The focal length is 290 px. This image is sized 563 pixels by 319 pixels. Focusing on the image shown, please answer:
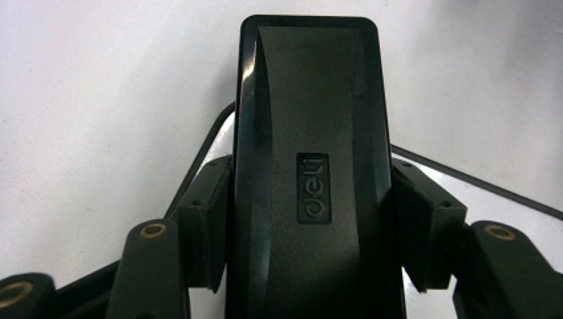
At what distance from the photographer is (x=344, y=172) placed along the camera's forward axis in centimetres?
7.9

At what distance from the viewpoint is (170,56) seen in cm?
13.8

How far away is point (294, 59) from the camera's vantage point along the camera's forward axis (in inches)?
3.45

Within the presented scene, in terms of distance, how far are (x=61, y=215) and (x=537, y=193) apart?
0.198 meters

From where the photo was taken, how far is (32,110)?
0.434ft

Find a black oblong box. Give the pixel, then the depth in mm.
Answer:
[312,165], 79 mm

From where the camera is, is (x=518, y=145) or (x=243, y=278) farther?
(x=518, y=145)

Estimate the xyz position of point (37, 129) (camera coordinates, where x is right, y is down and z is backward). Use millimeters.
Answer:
(-111, -14, -130)

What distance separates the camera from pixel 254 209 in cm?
7.6

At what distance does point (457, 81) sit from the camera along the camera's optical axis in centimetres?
13.3

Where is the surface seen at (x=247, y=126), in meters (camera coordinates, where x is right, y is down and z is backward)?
(-0.010, -0.009, -0.082)

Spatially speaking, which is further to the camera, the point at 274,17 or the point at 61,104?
the point at 61,104

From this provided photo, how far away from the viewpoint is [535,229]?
0.368ft

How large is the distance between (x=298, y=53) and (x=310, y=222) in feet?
0.166

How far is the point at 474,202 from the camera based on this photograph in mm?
115

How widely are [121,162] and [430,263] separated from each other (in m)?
0.122

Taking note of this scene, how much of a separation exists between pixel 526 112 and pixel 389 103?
6.1 centimetres
